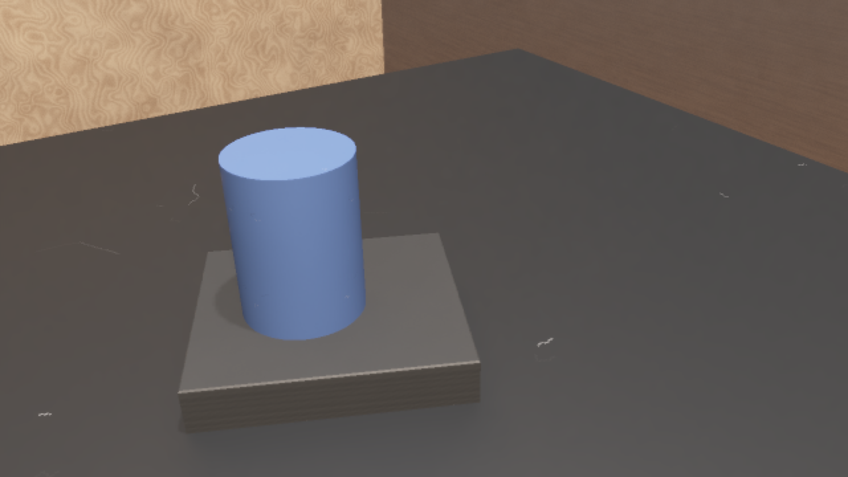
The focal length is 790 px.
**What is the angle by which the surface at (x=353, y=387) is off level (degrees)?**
90

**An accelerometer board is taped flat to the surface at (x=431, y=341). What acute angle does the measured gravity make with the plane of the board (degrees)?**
90

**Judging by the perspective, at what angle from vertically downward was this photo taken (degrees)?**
61

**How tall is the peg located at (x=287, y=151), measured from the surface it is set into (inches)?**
2

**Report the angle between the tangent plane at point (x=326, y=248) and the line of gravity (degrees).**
0

